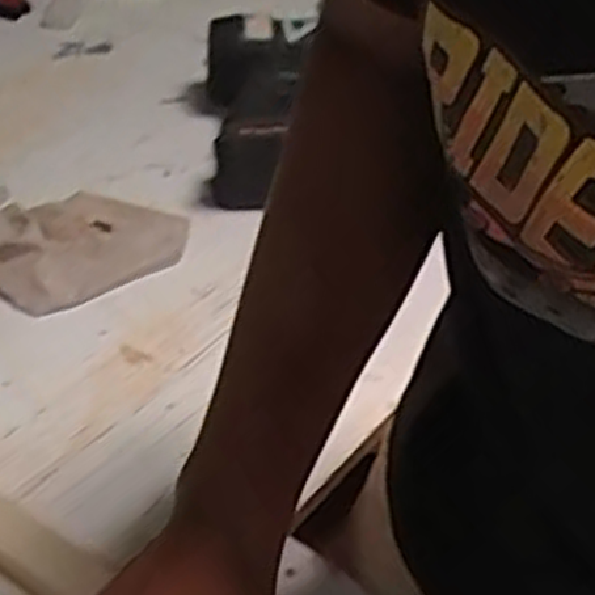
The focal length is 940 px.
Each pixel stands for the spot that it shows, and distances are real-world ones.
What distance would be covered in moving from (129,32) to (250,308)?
2.792 feet

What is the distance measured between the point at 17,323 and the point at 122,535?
243 millimetres

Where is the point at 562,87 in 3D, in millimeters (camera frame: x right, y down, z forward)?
(61, -49, 244)

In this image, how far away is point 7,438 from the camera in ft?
2.145

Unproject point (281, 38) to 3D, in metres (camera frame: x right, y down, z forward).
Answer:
(-0.022, -0.264, 1.022)

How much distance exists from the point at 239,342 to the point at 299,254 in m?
0.049

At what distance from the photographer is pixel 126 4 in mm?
1267

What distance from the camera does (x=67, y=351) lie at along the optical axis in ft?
2.399

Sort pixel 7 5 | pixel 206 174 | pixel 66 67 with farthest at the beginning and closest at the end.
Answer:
pixel 7 5 → pixel 66 67 → pixel 206 174

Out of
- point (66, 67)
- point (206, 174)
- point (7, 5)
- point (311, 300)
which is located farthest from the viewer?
point (7, 5)

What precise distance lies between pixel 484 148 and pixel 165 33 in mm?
970

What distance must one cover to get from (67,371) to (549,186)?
1.706 feet

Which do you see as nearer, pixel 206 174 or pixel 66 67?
pixel 206 174

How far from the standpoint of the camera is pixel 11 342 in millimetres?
737

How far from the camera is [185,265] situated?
82.8 centimetres

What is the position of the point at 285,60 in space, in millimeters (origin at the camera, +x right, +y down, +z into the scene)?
(-17, -238, 1009)

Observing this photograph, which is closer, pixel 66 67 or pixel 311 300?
pixel 311 300

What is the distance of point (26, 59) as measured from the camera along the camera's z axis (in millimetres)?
1113

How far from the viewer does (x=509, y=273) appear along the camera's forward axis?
300 mm

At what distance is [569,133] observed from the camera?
0.248 m

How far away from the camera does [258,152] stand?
902 mm

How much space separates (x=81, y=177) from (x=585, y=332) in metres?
0.724
